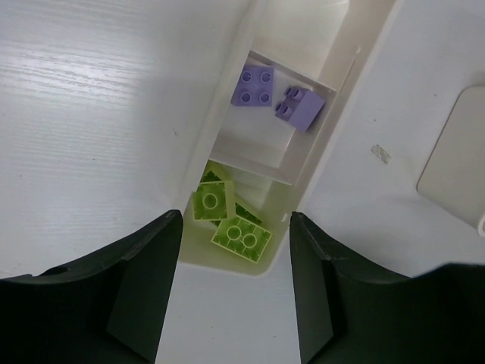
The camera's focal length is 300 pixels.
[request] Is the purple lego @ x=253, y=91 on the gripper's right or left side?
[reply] right
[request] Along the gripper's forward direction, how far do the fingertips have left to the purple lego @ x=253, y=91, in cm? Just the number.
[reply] 13.1
